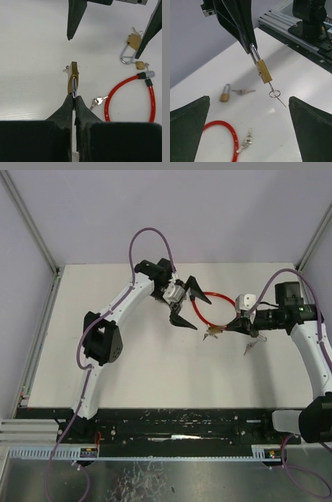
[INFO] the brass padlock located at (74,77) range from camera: 16.0 cm.
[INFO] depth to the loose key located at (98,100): 39.6 cm.
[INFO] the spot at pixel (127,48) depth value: 48.2 cm.
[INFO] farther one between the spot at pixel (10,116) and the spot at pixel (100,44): The spot at pixel (100,44).
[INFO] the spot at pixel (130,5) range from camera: 54.7 cm.
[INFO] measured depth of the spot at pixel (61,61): 40.5 cm.
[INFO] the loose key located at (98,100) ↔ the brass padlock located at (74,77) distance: 25.2 cm.
